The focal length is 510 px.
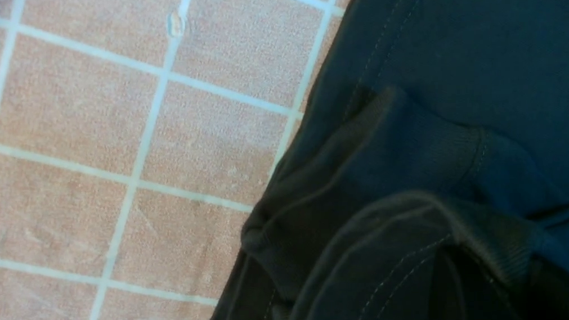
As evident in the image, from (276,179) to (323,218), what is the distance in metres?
0.023

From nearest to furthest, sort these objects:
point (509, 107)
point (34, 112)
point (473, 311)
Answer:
point (473, 311) → point (34, 112) → point (509, 107)

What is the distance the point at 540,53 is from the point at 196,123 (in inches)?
5.54

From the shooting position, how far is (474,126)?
0.671 ft

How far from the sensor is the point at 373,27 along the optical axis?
0.189m

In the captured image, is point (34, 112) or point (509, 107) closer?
point (34, 112)

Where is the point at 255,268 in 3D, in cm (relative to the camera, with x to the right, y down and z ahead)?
(-1.1, 4.2, 19.5)

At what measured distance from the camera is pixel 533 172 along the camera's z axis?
214 millimetres

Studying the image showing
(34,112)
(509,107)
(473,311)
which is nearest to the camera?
(473,311)

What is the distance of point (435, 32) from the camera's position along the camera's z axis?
19.6 centimetres

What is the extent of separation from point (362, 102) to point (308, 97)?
0.85 inches

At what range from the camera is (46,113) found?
0.547 ft

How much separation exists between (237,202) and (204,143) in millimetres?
26

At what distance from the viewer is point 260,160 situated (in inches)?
7.43

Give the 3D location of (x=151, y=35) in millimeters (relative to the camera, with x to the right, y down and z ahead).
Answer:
(-44, -41, 169)

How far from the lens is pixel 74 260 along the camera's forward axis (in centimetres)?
18.0

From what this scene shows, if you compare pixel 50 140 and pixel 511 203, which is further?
pixel 511 203

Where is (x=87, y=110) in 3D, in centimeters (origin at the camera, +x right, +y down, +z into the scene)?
(-6.5, -1.6, 17.0)

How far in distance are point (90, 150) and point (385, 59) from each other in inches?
4.39

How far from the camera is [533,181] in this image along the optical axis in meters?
0.215

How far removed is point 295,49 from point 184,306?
104mm

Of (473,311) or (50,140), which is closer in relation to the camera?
(473,311)

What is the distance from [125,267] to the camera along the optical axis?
0.185m
